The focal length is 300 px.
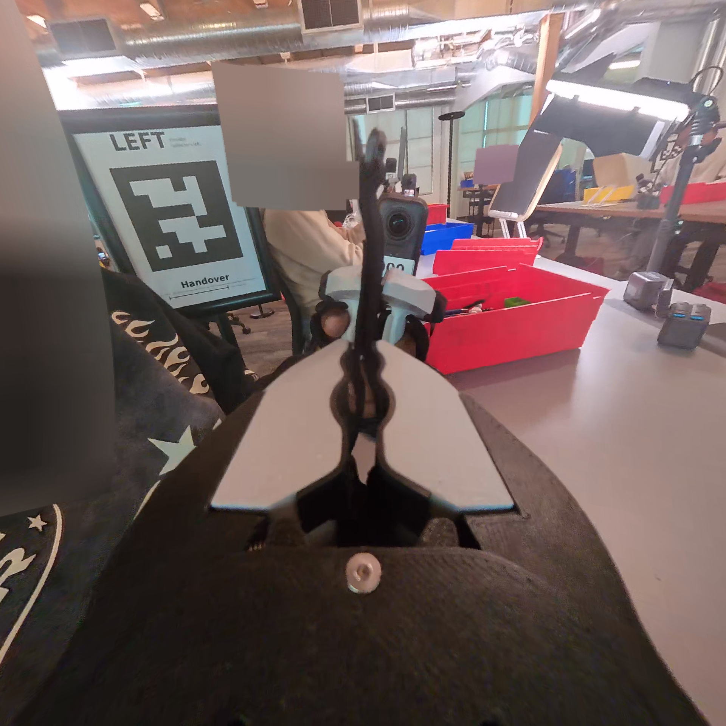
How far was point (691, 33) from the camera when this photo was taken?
382.4cm

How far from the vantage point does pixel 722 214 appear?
1.481 meters

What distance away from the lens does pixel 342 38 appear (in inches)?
141.11

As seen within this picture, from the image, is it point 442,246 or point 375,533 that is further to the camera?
point 442,246

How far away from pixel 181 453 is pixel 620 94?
100.4 cm

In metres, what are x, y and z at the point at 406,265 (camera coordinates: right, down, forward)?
(0.038, -0.085, 0.267)

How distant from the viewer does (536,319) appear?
45.3cm

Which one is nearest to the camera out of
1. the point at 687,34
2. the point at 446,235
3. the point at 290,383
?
the point at 290,383

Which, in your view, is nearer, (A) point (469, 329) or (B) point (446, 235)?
(A) point (469, 329)

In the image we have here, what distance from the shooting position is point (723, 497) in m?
0.273

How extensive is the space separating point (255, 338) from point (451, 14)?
436.5cm

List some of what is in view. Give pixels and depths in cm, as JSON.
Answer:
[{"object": "red bin", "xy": [511, 326], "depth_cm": 45.0}, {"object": "table", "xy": [589, 432], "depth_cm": 35.5}]

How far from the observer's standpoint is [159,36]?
347.4 centimetres

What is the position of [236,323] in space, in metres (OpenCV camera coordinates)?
(-1.205, -0.378, 2.911)

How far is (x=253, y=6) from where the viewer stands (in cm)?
376.0

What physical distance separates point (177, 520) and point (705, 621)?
33.1cm

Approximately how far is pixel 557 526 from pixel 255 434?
0.235 feet

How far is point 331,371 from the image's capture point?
0.106 m
